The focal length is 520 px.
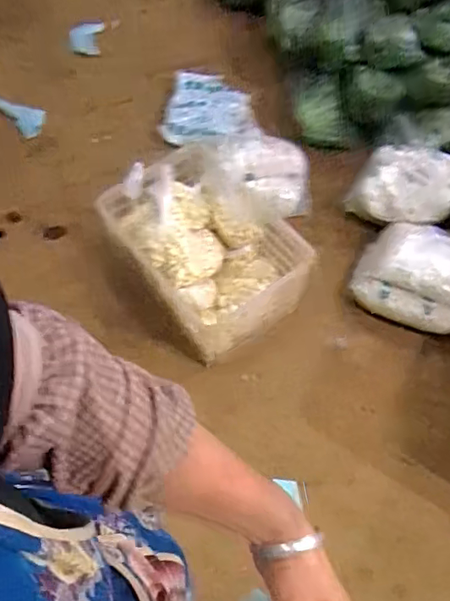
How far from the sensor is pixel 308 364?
1324 mm

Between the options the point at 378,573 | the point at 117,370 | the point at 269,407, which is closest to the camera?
the point at 117,370

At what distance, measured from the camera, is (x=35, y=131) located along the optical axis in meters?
1.73

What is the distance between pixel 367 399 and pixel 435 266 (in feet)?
1.17

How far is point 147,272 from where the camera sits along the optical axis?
1282 mm

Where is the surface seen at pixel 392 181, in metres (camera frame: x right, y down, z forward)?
(0.425, -0.294, 1.415)

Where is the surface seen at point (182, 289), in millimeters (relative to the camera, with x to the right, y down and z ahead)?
(-104, -20, 1265)

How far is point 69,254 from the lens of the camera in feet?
5.00

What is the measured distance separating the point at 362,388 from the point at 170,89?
3.569 ft

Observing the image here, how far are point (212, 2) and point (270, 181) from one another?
0.88 m

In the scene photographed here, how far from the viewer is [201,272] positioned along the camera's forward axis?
130.6cm

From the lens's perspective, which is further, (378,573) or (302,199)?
(302,199)

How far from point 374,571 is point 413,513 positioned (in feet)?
0.52

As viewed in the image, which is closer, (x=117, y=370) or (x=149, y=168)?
(x=117, y=370)

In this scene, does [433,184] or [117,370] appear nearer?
[117,370]

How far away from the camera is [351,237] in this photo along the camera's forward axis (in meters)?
1.51

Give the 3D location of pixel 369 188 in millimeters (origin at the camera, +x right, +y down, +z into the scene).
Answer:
(364, -275, 1398)

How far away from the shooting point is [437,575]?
42.22 inches

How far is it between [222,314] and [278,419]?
291 mm

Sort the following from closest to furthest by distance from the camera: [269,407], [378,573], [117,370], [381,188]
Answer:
1. [117,370]
2. [378,573]
3. [269,407]
4. [381,188]

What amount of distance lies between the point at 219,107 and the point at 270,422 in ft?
3.29

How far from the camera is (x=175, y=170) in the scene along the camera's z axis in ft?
4.56

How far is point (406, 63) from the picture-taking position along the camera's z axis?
1.53 metres
